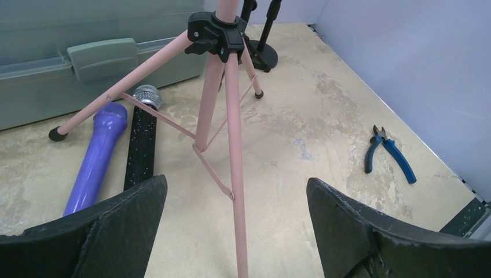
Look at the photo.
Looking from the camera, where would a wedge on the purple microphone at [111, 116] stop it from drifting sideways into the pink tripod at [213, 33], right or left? Right.
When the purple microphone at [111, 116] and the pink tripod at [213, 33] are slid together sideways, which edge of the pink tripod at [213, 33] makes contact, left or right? Left.
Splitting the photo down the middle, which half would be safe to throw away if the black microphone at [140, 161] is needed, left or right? Right.
